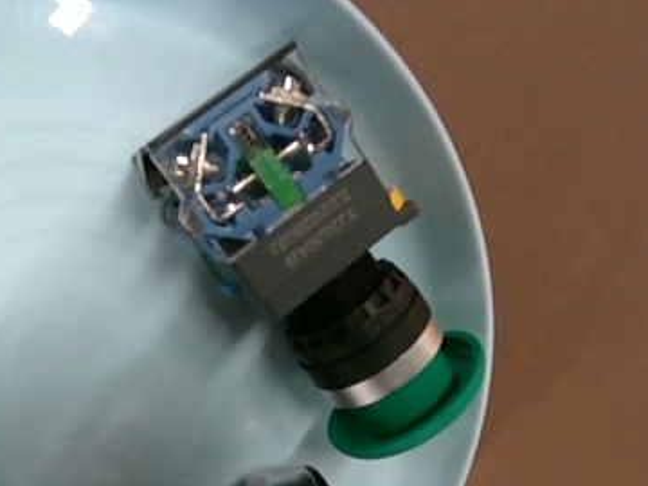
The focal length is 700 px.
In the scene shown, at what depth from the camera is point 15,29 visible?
0.443 ft

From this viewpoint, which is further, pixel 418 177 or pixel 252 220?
pixel 418 177

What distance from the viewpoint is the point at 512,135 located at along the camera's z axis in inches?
7.07

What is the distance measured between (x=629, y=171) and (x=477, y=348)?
0.077 m

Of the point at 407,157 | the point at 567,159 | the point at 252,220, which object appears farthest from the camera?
the point at 567,159

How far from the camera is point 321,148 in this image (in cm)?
13.1

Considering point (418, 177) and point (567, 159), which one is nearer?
point (418, 177)

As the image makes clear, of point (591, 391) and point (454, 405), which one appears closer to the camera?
point (454, 405)

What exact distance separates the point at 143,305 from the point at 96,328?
0.037ft

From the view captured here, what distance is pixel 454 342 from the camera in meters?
0.153

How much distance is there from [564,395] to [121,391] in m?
0.120

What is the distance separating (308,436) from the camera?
0.545 feet

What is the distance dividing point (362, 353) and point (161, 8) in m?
0.080

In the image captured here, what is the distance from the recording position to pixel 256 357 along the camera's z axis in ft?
0.523

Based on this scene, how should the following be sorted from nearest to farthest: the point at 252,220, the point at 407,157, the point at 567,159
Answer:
1. the point at 252,220
2. the point at 407,157
3. the point at 567,159

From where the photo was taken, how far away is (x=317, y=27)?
0.469 feet

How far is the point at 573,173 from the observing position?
0.187m

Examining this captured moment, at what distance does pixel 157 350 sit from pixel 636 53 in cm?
14.2

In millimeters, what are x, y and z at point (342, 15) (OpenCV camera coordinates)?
(3, -43, 140)

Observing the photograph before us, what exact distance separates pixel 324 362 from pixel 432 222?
1.60 inches

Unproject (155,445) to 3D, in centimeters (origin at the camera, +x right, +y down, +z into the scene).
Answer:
(-3.8, 4.6, 15.3)

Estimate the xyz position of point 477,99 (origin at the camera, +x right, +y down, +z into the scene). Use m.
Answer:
(0.036, -0.034, 0.175)

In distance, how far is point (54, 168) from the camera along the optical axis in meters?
0.140
